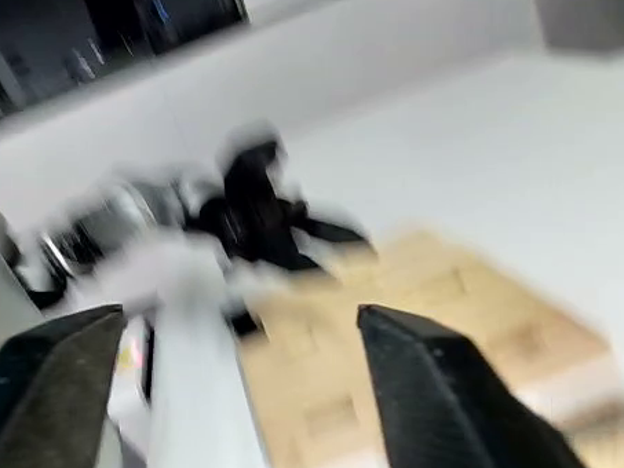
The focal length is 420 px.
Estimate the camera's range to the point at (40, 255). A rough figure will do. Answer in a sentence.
Relative to the camera, the point at (40, 255) sits at a depth of 0.39 m.
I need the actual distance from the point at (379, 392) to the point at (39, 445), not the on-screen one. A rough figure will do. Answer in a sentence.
The distance from the point at (379, 392) to the point at (39, 445) is 0.07 m.
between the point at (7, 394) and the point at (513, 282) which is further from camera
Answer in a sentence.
As for the point at (7, 394) and the point at (513, 282), the farther away is the point at (513, 282).
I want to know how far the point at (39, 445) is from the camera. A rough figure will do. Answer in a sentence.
The scene depth at the point at (39, 445) is 0.06 m.
